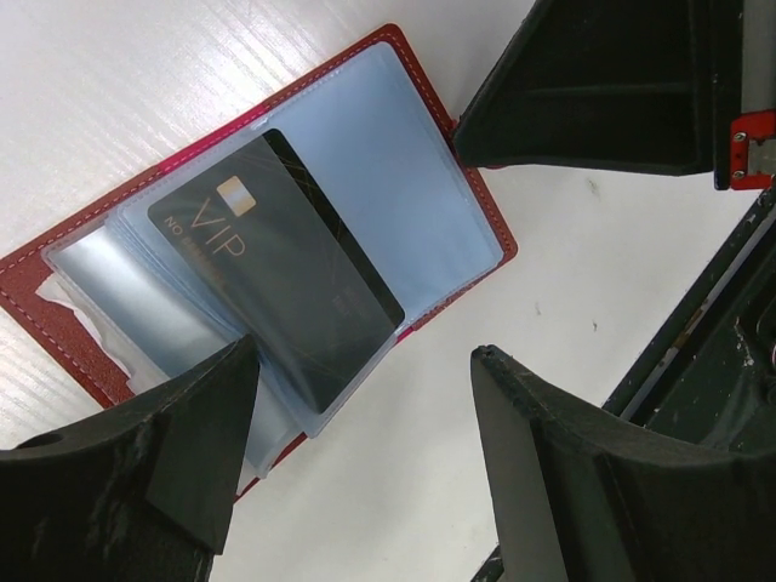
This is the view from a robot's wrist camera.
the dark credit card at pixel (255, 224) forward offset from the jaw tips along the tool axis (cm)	3.1
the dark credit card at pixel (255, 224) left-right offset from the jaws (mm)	36 to the left
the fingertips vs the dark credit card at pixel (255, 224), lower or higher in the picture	lower
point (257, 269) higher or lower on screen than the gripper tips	higher
